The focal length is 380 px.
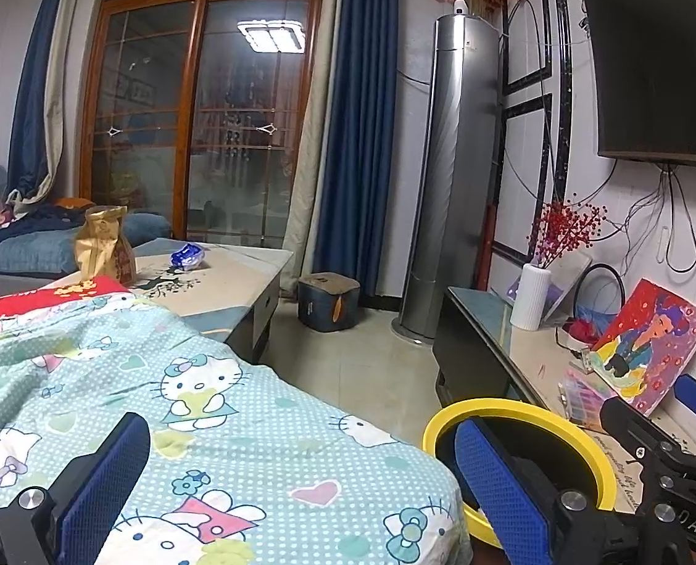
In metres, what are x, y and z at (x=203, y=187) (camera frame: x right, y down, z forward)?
(-0.978, -0.670, 2.425)

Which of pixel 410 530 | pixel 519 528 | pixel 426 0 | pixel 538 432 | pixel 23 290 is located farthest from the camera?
pixel 426 0

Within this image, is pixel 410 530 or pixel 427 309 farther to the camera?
pixel 427 309

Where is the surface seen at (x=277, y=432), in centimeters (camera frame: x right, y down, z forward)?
(-6.0, 13.1, 30.9)

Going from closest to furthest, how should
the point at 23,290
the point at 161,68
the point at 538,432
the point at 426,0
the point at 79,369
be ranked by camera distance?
the point at 79,369 < the point at 538,432 < the point at 23,290 < the point at 426,0 < the point at 161,68

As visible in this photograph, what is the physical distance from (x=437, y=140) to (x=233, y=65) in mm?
1476

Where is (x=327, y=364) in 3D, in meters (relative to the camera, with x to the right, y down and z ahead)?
(-0.086, 0.358, 1.638)

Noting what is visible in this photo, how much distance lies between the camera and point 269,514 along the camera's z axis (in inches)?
8.58

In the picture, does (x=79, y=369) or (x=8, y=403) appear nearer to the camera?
(x=8, y=403)

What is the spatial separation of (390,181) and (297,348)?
113.7cm

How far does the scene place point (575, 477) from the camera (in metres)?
0.408

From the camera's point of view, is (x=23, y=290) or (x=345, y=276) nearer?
(x=23, y=290)

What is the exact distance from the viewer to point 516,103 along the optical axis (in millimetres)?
1718

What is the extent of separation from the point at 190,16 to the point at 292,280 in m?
2.022

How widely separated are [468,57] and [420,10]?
64.7 cm

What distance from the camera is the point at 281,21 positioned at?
211.4 cm

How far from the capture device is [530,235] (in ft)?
5.210

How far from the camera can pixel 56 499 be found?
0.175 ft

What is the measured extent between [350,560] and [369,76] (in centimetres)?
219.8

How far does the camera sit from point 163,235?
2108mm

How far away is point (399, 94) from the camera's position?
206.7cm

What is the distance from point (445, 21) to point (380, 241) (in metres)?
1.345

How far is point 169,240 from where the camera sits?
5.616ft
